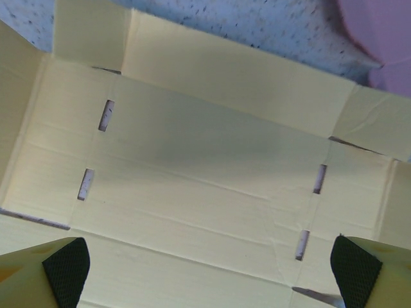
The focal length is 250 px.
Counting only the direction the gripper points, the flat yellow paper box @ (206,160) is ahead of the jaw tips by 7.8 centimeters.
